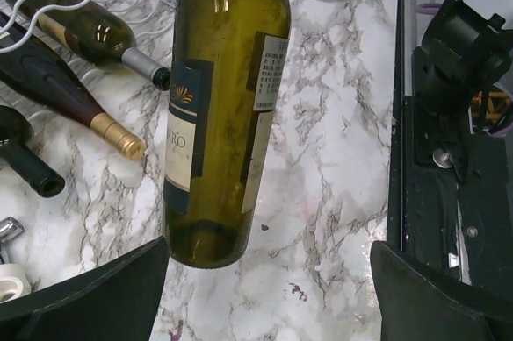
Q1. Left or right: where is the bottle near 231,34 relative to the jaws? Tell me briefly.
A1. Looks like left.

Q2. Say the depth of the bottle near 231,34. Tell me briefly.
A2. Approximately 19.4 centimeters.

